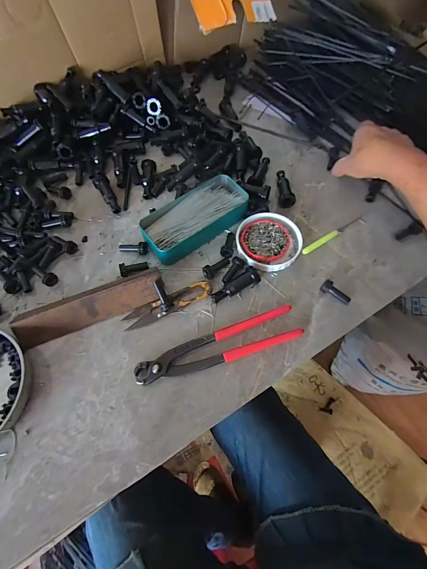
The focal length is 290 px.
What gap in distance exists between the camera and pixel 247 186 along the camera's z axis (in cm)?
44.6

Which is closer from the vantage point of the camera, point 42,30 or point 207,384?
point 207,384

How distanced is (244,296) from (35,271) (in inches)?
11.28

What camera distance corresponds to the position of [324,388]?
1075mm

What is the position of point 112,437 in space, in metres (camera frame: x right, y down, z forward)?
(-0.107, 0.162, 0.307)

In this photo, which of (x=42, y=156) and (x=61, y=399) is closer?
(x=61, y=399)

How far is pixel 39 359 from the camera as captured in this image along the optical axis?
348mm

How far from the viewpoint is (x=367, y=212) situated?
17.42 inches

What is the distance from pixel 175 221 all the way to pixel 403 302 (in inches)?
31.24

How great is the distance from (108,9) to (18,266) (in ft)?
1.504

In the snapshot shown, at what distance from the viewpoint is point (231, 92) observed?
0.586 m

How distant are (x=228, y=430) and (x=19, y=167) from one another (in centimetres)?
56.1

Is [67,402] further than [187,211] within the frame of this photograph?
No

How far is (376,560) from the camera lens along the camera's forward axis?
354 mm

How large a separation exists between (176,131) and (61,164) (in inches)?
7.92

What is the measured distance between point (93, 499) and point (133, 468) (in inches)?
1.82

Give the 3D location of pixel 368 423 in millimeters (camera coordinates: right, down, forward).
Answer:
(549, 494, 1028)

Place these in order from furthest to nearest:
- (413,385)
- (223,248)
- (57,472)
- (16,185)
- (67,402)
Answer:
(413,385) → (16,185) → (223,248) → (67,402) → (57,472)

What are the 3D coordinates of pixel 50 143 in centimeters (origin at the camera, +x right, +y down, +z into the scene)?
(-27.2, -23.7, 48.3)

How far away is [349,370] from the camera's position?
1.031 m

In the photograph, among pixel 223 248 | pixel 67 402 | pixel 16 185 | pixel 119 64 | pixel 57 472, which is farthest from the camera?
pixel 119 64

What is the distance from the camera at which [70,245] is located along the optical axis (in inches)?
16.10

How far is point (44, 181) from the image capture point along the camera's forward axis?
471 millimetres
